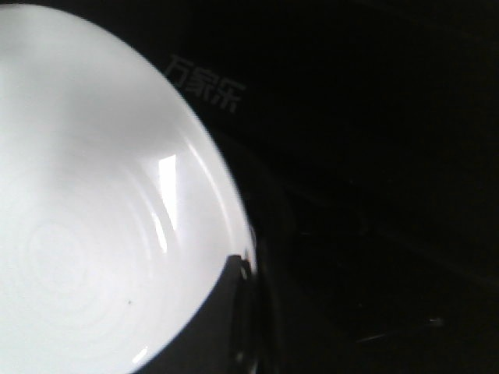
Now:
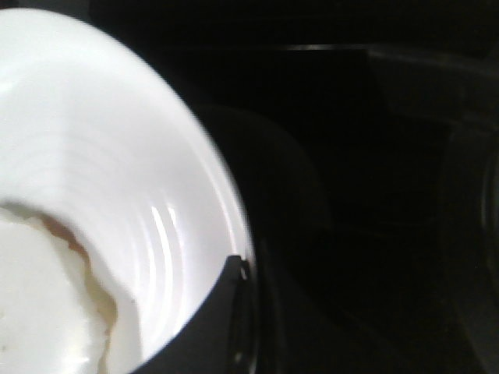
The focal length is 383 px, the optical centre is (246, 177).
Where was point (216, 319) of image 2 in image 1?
on the gripper
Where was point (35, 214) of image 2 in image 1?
out of view
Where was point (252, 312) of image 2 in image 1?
on the gripper
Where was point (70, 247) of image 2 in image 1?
out of view
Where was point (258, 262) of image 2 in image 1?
on the gripper
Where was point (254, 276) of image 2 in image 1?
on the gripper
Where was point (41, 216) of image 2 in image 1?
out of view
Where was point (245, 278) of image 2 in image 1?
on the gripper
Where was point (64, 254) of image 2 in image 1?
out of view
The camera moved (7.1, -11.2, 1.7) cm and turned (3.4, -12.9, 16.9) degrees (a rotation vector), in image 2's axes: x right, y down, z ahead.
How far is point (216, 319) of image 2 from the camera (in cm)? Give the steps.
Same point in image 1: it moves with the camera, so can't triangulate
Estimated depth: about 7.3 cm
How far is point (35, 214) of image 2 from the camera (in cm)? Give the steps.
Same point in image 1: out of view, so can't triangulate
Estimated depth: about 14.5 cm
